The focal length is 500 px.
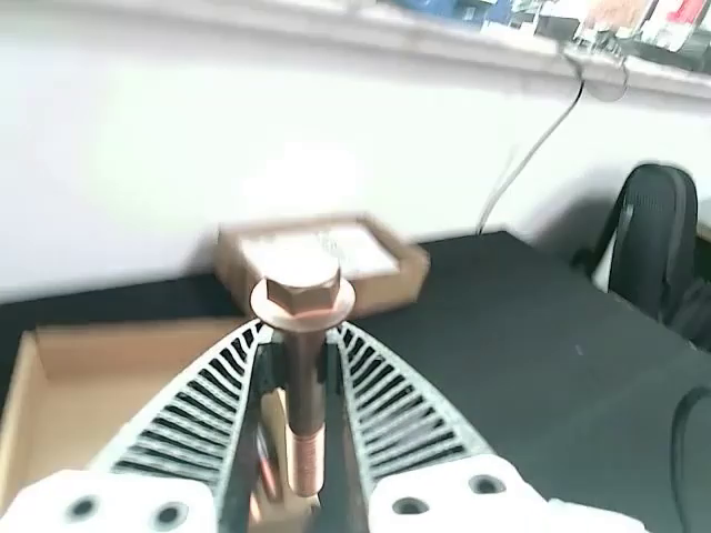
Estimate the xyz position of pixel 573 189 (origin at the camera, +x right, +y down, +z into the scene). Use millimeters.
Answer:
(434, -131, 962)

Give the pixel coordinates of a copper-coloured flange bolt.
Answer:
[299, 379]

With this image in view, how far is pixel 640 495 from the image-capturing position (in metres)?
0.43

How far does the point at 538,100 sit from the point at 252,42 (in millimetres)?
483

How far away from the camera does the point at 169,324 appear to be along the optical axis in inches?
18.81

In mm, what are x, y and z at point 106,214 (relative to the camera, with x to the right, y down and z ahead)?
(-232, -42, 491)

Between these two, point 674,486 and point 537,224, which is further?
point 537,224

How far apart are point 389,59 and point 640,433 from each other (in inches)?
18.84

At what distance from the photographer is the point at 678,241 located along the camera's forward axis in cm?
93.9

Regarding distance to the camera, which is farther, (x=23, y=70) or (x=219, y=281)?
(x=219, y=281)

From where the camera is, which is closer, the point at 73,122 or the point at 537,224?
the point at 73,122

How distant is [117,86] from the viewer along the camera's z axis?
0.43 metres

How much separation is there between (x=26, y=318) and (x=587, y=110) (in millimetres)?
860

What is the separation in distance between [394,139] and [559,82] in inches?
12.34

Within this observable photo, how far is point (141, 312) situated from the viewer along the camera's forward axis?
0.48 meters

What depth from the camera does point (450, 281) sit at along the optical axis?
703 mm

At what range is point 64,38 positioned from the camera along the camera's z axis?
0.40m

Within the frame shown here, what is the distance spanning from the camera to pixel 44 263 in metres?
0.48
